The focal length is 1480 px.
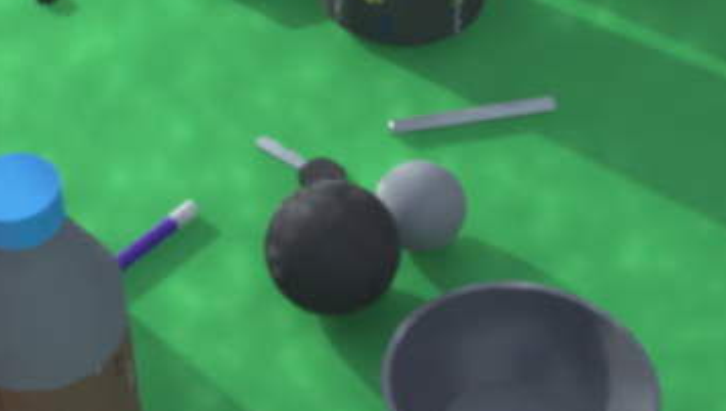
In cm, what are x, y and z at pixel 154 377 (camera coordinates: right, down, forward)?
(-8.5, 7.1, 60.4)

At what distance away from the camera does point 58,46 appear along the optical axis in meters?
0.753

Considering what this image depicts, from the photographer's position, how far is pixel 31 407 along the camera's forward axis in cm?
48.5

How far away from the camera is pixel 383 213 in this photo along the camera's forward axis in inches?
23.84

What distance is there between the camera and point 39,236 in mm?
452

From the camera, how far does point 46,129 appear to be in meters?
0.708

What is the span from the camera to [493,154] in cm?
70.1

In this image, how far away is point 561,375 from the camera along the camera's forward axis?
0.600 metres

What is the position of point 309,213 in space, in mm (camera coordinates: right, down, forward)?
(-21, 3, 595)

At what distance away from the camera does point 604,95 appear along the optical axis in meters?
0.731

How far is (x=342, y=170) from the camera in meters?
0.687
